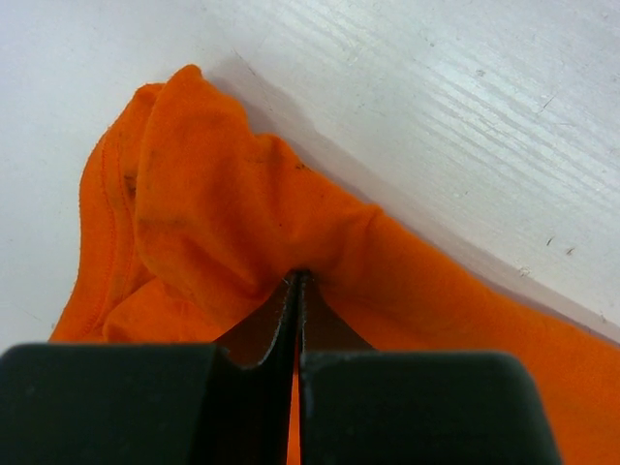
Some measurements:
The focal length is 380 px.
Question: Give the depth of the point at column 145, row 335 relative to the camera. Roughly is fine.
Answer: 0.16m

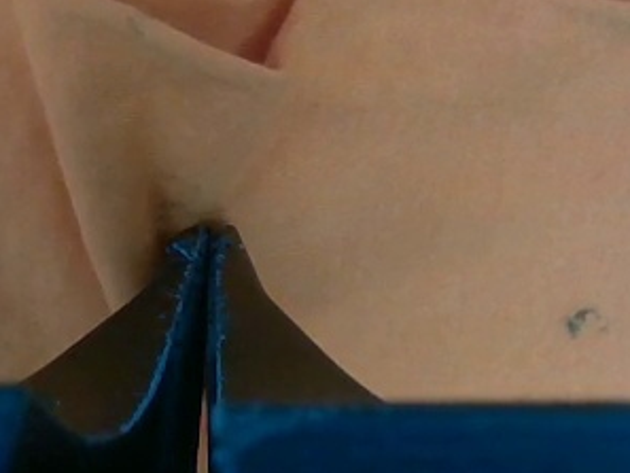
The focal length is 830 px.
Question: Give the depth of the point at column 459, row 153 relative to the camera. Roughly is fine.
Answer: 0.16m

